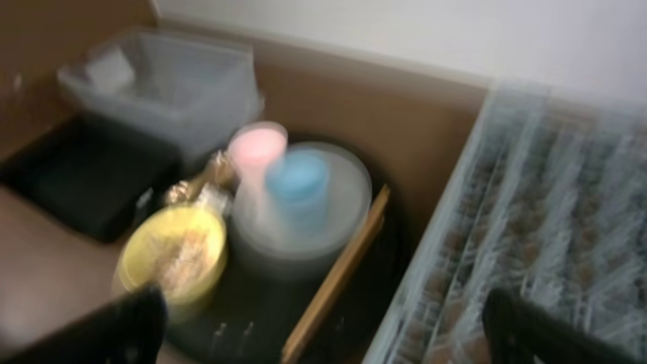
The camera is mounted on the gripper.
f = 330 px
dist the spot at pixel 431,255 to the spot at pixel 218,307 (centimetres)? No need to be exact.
25 cm

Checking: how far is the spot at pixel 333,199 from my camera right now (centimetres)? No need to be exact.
47 cm

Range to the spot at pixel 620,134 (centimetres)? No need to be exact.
40 cm

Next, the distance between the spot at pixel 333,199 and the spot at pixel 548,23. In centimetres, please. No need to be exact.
43 cm

